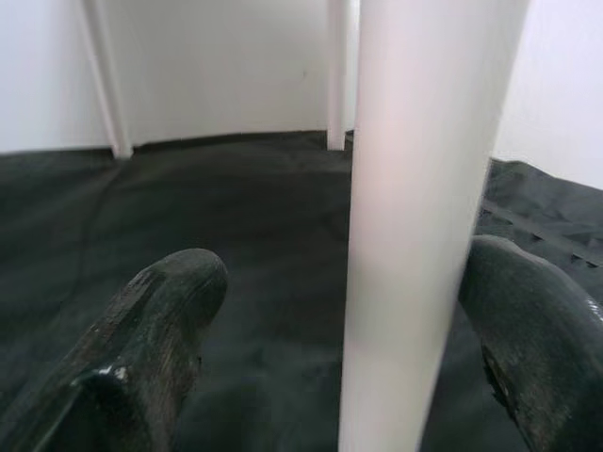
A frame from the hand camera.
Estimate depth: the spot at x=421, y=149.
~0.074 metres.

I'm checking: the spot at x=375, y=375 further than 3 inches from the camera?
Yes.

